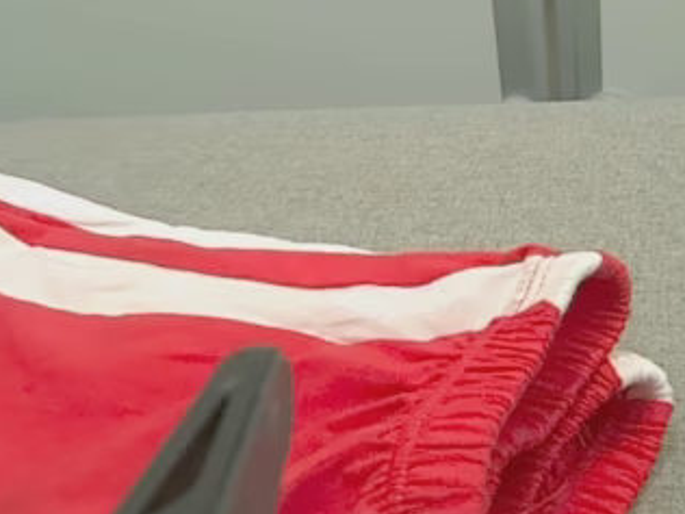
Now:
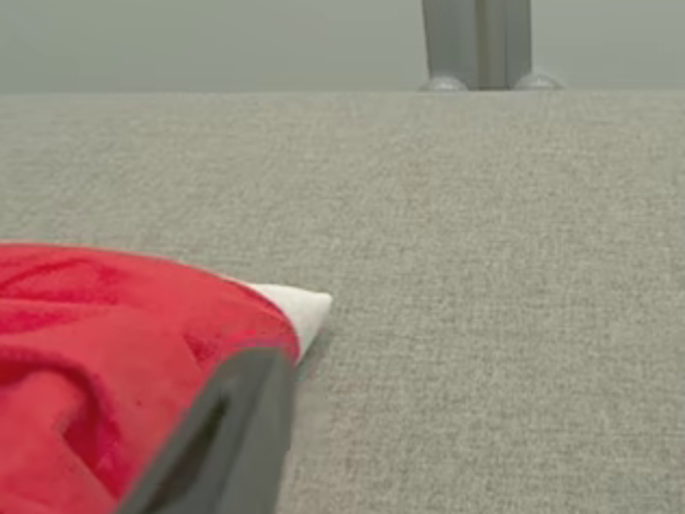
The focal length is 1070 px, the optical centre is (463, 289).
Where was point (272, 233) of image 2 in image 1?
[372, 232]
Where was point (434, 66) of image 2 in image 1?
[506, 83]
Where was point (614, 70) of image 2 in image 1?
out of view
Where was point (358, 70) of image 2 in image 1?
[432, 92]
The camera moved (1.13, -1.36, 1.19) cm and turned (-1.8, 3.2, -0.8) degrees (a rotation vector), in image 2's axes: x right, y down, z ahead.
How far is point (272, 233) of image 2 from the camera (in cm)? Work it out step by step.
Same point in image 1: (372, 232)
Lens distortion: small
With the camera's turn undone = (372, 232) rotated by (1.8, -3.2, 0.8) degrees = (312, 196)
Disparity in x = 312 - 272 = 40 px
Pixels from centre = 312 - 463 = -151 px
Depth = (focal length * move right - pixels from centre * move ahead) / disparity = (1070 * 1.13 - (-151) * 1.19) / 40 = (1209.1 - (-179.69)) / 40 = 1388.79 / 40 = 34.7 cm
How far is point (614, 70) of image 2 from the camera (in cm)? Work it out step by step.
Same point in image 1: out of view, so can't triangulate
Depth by eye ~ 74.6 cm
